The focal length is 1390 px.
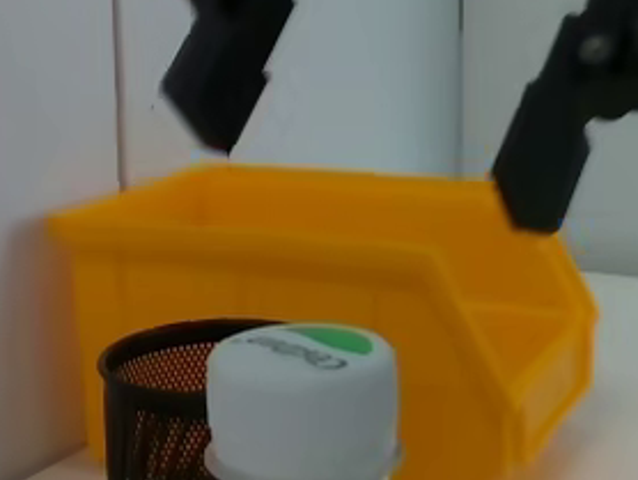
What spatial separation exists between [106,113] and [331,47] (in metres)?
0.222

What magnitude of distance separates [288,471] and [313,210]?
468mm

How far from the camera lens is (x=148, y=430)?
44.7 centimetres

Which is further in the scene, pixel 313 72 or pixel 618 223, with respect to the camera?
pixel 618 223

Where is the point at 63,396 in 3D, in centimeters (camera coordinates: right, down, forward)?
(-11.9, 7.3, 66.2)

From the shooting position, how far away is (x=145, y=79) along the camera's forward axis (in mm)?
690

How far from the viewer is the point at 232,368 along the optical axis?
233 millimetres

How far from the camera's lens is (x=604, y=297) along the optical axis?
35.69 inches

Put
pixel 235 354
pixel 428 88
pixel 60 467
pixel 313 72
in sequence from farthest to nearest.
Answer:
pixel 428 88 → pixel 313 72 → pixel 60 467 → pixel 235 354

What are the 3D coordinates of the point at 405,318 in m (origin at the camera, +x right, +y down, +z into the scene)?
(0.034, 0.031, 0.558)

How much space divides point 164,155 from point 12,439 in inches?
6.38

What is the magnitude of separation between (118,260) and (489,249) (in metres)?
0.179

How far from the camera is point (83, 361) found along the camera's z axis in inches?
25.21

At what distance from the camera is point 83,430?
2.218ft

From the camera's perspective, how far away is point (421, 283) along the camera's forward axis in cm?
55.0

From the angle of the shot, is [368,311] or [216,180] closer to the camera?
[368,311]

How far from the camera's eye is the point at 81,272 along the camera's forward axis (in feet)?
2.034

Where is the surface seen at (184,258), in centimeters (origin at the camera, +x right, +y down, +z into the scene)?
(-5.7, 0.8, 59.4)

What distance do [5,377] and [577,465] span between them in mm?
260

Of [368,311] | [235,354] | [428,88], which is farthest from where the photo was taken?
[428,88]

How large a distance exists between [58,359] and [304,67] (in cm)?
25.7

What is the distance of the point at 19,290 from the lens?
2.063ft
